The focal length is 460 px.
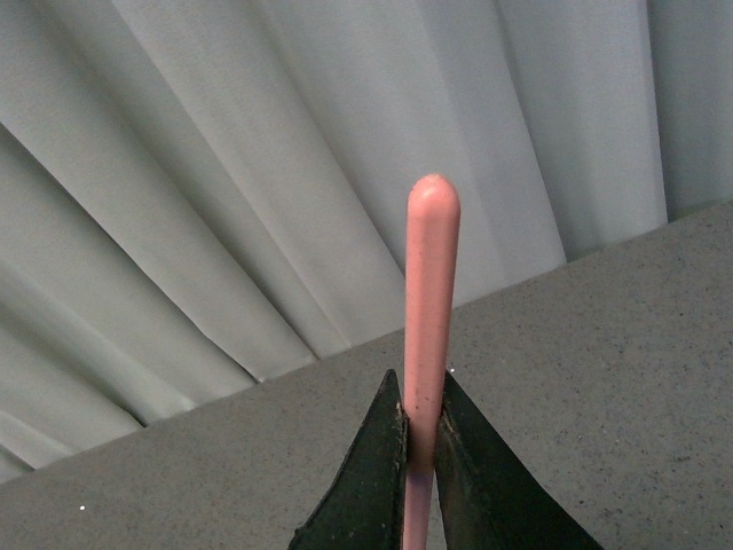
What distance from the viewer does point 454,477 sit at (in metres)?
0.07

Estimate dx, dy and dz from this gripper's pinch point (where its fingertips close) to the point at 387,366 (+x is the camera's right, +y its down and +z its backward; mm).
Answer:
(15, 72, -400)

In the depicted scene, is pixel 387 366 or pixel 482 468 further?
pixel 387 366

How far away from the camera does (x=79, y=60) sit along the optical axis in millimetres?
360

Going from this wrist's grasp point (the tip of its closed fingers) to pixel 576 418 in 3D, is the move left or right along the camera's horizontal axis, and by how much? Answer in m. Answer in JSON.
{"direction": "right", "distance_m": 0.162}

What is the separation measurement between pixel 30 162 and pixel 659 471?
0.55m

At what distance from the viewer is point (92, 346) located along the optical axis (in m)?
0.55

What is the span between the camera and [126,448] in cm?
60.1

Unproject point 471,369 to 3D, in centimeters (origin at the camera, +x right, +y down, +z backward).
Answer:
(10.3, 8.8, -44.8)

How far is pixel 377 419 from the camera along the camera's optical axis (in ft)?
0.26

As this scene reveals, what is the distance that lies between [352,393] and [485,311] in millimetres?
170

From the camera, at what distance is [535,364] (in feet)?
1.38

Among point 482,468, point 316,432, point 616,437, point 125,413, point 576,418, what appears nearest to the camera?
point 482,468

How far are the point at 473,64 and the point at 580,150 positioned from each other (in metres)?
0.16

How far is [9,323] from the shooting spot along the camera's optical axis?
51.4 centimetres

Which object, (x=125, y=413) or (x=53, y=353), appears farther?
(x=125, y=413)

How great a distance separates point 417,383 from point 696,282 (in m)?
0.44

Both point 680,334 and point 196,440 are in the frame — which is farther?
point 196,440

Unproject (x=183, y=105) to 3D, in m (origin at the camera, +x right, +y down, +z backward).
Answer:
(-0.141, -0.135, -0.350)

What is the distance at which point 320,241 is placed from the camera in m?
0.44

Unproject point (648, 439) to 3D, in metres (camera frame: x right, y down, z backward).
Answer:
(0.207, 0.117, -0.331)

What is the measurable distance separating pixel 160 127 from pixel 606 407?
444 mm

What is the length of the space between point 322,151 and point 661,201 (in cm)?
34.7

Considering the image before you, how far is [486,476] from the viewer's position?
6.7 cm

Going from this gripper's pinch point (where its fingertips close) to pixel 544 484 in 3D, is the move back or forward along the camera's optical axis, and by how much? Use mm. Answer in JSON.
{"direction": "forward", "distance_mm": 241}

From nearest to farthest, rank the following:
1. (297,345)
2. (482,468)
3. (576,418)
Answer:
1. (482,468)
2. (576,418)
3. (297,345)

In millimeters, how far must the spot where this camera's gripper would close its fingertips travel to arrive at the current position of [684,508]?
304
